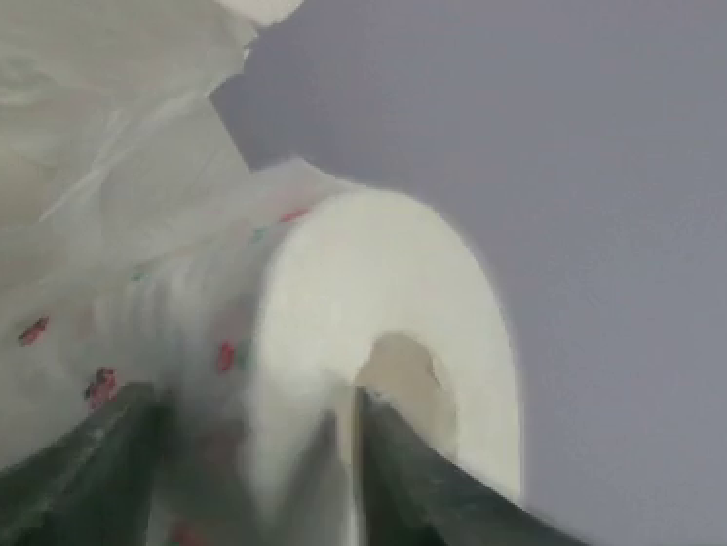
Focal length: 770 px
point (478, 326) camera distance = 0.178 meters
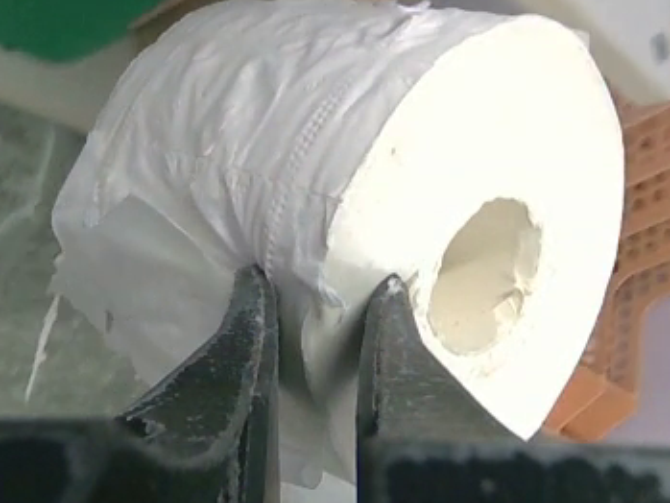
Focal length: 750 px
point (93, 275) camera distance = 0.182 meters
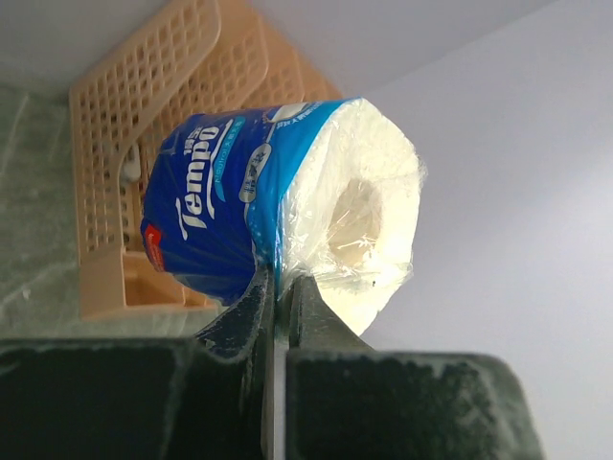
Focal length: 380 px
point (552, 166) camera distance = 0.507 meters
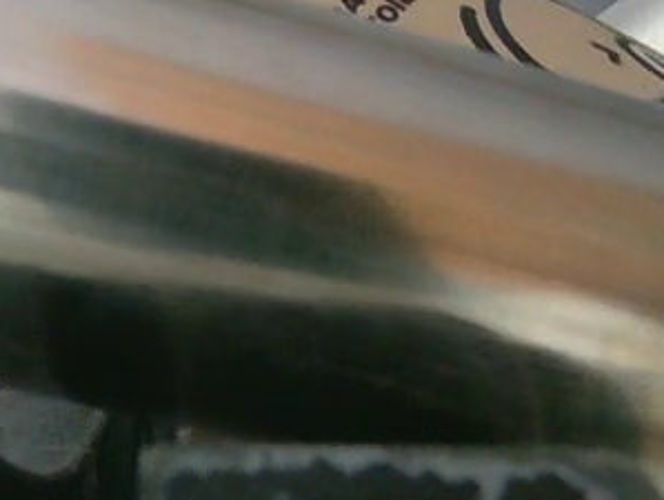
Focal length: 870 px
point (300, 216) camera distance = 0.066 meters
